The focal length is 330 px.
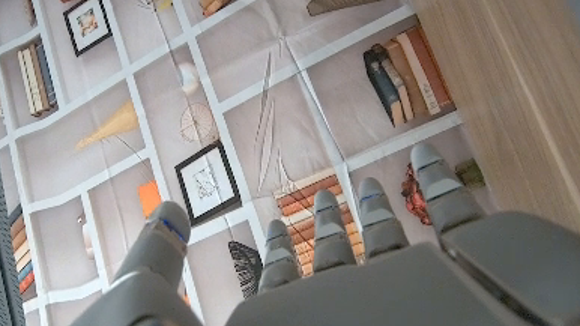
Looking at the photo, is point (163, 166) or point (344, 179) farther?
point (163, 166)

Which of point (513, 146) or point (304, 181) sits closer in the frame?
point (513, 146)

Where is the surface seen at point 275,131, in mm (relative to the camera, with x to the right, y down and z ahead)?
(-26, -46, 548)

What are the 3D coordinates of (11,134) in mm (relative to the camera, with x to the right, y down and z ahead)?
(-597, -56, 661)

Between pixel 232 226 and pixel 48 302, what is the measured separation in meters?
0.391

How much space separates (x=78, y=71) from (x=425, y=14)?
2.082 ft

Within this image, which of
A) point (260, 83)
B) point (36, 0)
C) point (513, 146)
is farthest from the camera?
point (36, 0)

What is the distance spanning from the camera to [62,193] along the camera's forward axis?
0.608 meters

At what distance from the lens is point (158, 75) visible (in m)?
0.606

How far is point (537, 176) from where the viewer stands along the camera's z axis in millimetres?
386

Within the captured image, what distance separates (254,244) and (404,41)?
1.206 ft

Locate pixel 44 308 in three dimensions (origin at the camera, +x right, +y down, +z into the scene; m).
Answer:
(-0.465, 0.253, 0.574)

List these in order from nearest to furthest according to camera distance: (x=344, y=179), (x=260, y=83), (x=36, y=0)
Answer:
(x=344, y=179)
(x=260, y=83)
(x=36, y=0)

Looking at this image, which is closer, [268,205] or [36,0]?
[268,205]

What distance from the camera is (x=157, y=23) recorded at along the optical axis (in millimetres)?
625

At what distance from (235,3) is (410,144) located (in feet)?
1.213

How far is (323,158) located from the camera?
0.529 m

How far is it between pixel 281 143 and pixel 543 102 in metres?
0.321

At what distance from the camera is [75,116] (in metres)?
0.631

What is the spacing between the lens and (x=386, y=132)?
20.59 inches

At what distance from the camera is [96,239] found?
0.576 m

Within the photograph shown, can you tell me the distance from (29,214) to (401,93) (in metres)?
0.720

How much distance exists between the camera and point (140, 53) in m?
0.622
